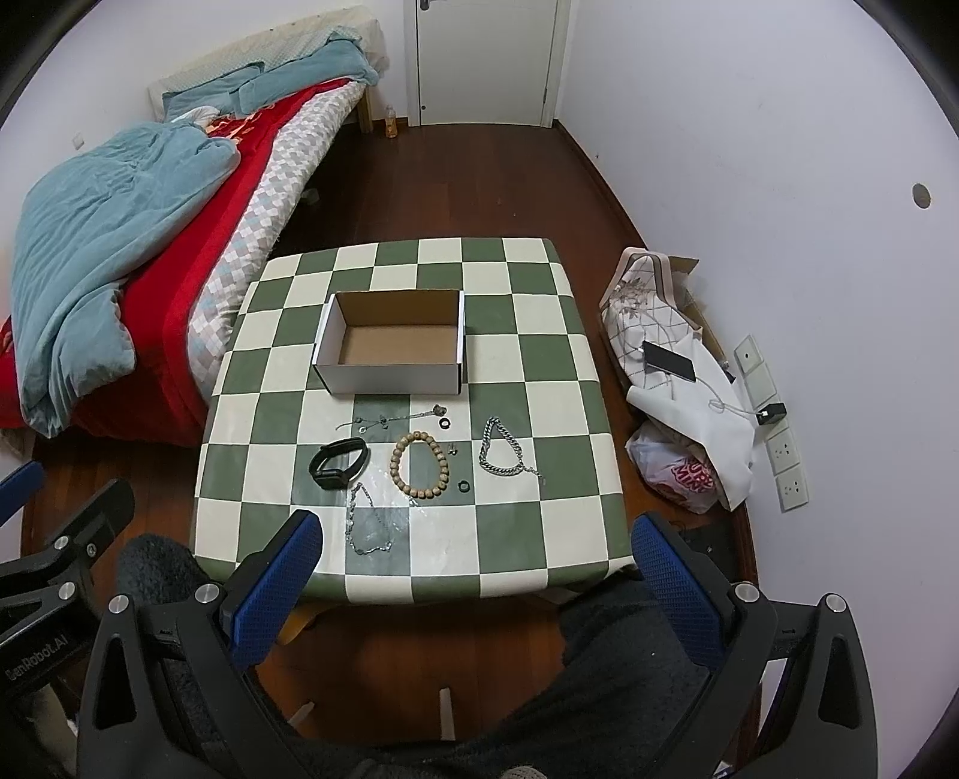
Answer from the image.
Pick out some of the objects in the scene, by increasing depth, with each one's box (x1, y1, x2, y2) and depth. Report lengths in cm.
black fitness band: [309, 437, 370, 490], 39.8 cm
white cardboard box: [312, 289, 465, 395], 51.9 cm
black charger: [756, 402, 786, 425], 64.3 cm
white plastic bag: [626, 421, 719, 514], 79.0 cm
black smartphone: [642, 340, 696, 382], 82.5 cm
white tote bag: [601, 247, 755, 509], 90.5 cm

